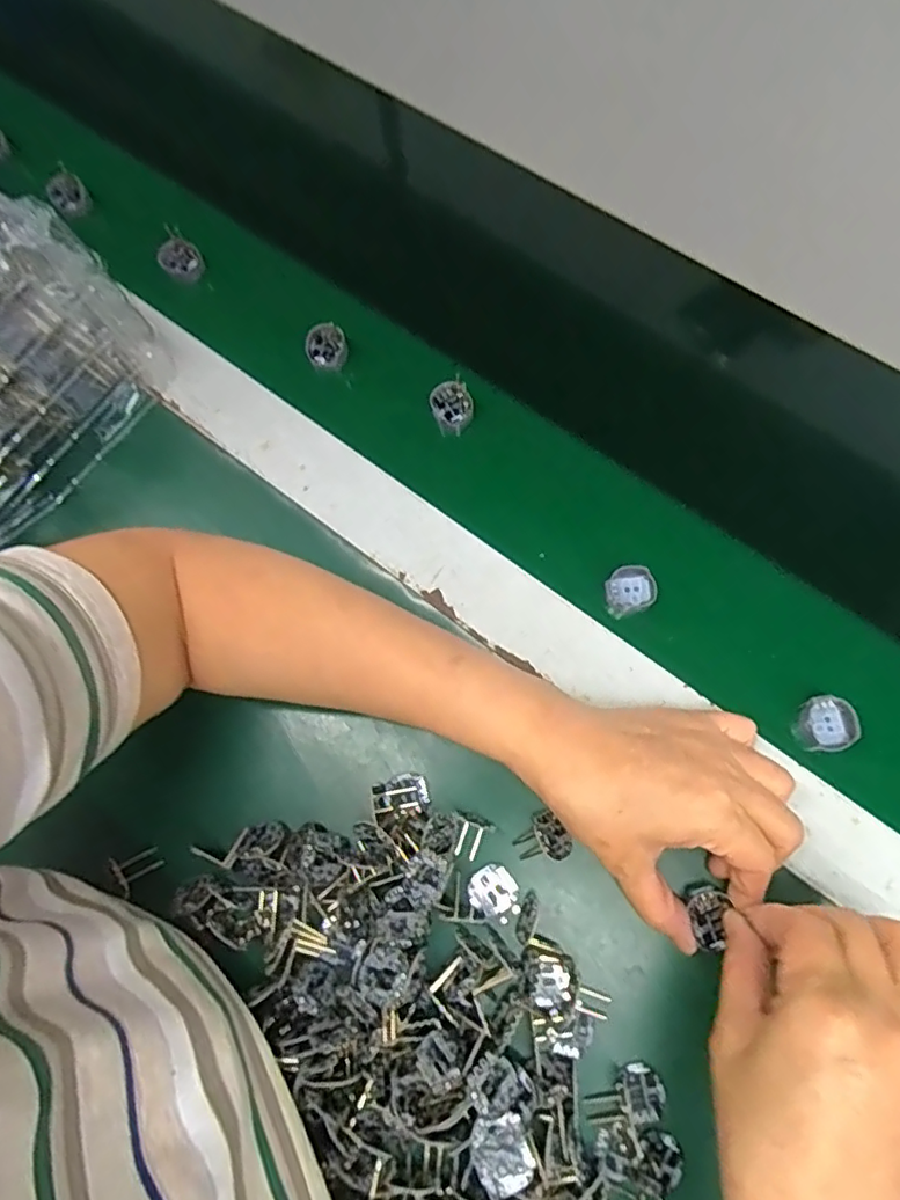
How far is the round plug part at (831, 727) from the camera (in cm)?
35.8
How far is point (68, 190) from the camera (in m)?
0.498
